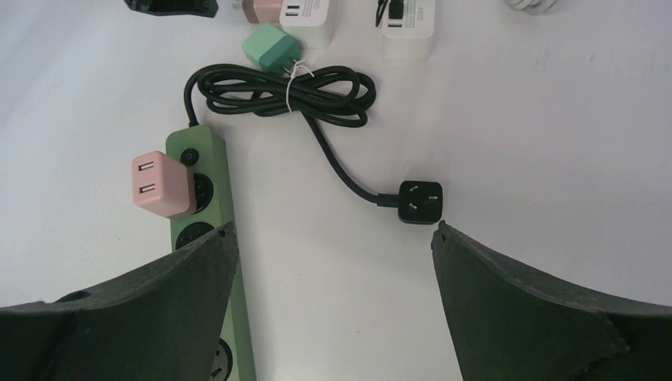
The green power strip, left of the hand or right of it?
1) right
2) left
2
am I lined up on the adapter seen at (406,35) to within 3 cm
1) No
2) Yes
1
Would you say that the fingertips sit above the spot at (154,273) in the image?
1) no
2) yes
2
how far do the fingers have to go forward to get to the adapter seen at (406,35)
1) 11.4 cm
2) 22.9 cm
2
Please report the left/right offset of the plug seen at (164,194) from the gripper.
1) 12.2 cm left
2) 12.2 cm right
1
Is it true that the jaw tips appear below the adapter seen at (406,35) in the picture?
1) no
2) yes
2
